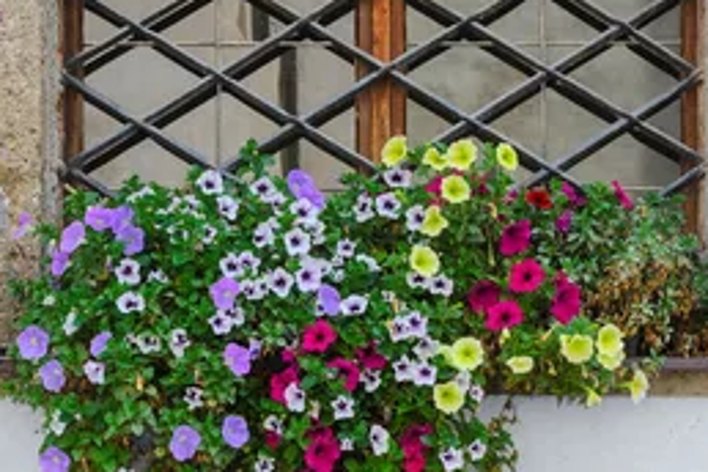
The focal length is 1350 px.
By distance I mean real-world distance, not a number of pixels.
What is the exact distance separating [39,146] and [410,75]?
68 centimetres

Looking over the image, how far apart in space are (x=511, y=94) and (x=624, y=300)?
44cm

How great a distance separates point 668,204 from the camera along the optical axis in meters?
2.37

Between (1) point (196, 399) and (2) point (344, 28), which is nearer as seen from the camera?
(1) point (196, 399)

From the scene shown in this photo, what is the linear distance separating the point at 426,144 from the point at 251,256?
0.47 m

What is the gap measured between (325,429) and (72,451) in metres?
0.40

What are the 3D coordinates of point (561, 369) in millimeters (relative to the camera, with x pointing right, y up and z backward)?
(334, -214, -2177)

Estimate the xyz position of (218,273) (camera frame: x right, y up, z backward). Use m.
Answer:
(-0.21, -0.06, -2.14)

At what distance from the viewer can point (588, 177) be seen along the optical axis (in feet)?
8.10

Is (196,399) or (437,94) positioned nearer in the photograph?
(196,399)

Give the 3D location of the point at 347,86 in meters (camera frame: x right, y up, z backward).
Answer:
(-0.01, 0.28, -2.49)

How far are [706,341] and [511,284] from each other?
1.33ft

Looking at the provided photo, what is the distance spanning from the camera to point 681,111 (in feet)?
8.13

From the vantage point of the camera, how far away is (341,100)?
243 centimetres

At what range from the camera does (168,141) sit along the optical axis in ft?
7.99

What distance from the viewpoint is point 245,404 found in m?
2.16

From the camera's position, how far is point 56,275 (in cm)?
220

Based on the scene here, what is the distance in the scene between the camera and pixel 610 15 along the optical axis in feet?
8.10

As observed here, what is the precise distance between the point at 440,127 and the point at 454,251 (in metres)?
0.35

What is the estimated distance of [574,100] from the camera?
8.10ft
